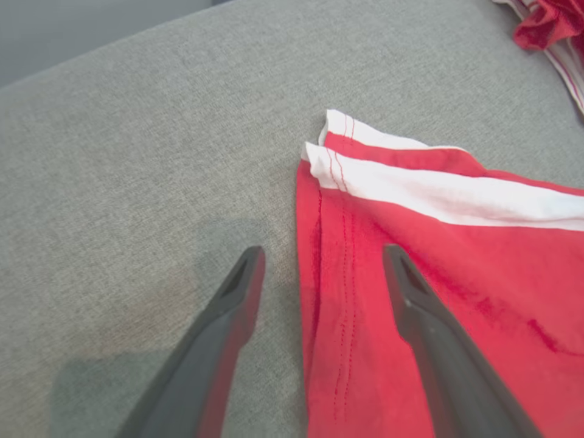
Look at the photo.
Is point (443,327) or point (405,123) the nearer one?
Point (443,327)
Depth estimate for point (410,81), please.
190 millimetres
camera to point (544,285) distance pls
155 millimetres
